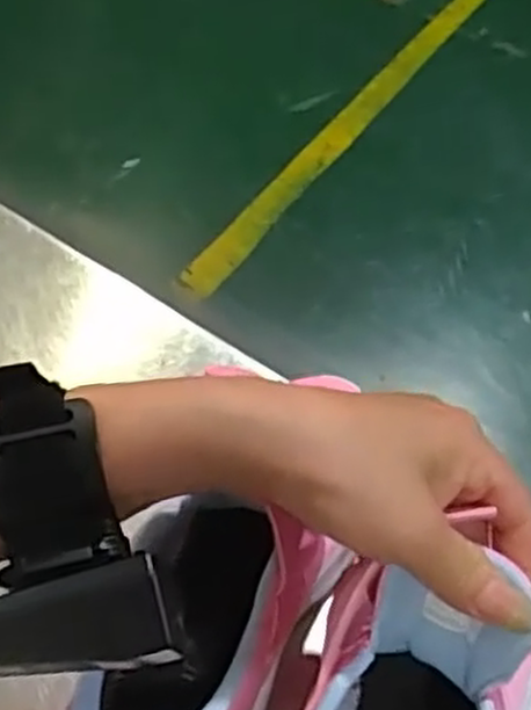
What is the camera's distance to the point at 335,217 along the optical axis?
1.908 feet

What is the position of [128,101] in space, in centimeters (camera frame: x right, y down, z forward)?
(-9.6, -18.1, 64.0)

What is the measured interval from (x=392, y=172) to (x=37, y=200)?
23.4 centimetres

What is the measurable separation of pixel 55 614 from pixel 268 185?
0.373 meters

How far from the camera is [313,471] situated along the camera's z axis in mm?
281

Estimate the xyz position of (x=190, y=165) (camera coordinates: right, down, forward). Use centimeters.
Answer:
(-5.0, -12.9, 61.0)

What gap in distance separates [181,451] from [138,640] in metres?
0.060

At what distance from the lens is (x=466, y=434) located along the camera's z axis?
0.991ft

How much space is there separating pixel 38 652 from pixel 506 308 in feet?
1.170

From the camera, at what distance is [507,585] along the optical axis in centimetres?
30.4

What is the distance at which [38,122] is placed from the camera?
62.8 centimetres

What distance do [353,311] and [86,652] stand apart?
12.01 inches

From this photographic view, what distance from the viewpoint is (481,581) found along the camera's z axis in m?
0.300

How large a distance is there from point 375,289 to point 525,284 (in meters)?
0.094

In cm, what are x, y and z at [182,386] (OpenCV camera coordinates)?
(-2.6, 1.0, 29.2)

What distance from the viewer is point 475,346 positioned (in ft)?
1.737

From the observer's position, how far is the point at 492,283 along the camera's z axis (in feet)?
1.808

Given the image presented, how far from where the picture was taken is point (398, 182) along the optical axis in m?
0.597
